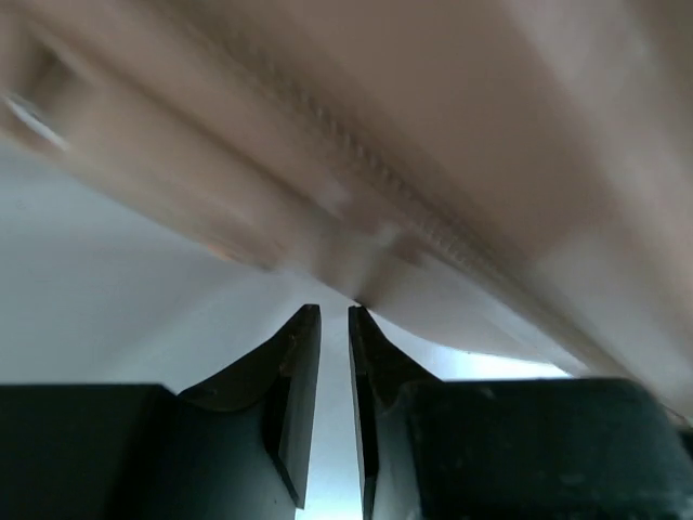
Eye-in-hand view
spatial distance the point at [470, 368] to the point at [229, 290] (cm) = 13.7
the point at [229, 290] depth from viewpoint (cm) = 14.6
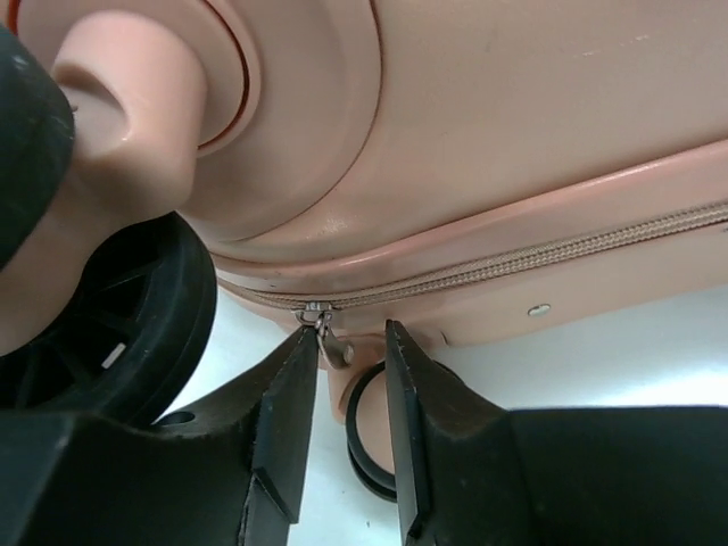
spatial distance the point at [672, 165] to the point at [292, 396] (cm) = 10.1
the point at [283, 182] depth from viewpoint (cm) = 10.6
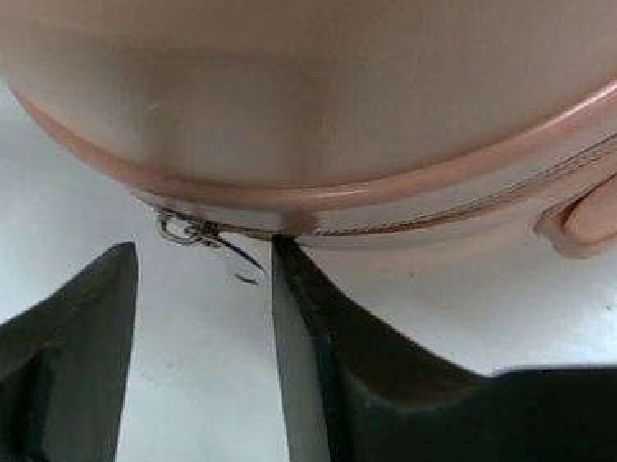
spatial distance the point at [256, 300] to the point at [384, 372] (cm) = 17.5
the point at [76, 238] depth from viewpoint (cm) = 27.6
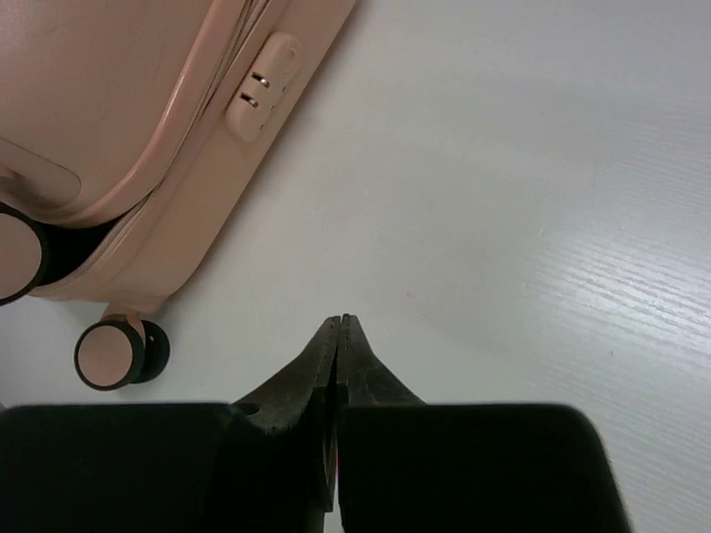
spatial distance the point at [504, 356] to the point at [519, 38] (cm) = 23.2
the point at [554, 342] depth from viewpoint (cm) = 26.3
